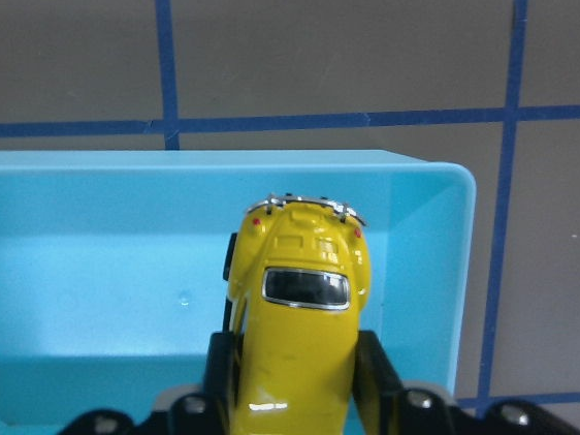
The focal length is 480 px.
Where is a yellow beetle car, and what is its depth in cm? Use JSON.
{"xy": [299, 274], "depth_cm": 14.0}
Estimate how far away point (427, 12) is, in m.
0.320
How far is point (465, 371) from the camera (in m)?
0.383
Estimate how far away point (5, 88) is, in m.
0.321
